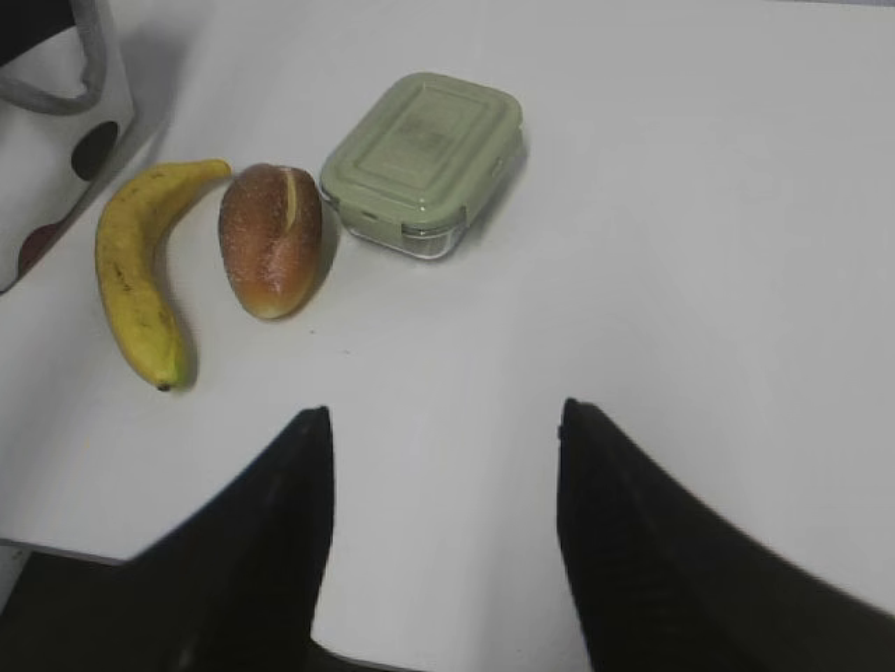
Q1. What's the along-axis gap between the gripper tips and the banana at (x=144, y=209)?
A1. 36.4 centimetres forward.

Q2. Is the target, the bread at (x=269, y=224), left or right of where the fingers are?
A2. Should be left.

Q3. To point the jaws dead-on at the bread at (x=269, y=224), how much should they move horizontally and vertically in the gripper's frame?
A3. To center the bread at (x=269, y=224) on the tool axis, the gripper moves 10.2 centimetres to the left and 5.3 centimetres down.

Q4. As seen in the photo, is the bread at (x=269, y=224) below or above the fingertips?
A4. The bread at (x=269, y=224) appears above the fingertips in the photo.

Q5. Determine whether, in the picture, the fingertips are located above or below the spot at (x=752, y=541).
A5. In the picture, the fingertips are above the spot at (x=752, y=541).

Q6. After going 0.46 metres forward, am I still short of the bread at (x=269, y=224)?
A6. no

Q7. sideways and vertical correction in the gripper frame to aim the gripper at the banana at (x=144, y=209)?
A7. Move 19.8 centimetres to the left and 5.9 centimetres down.

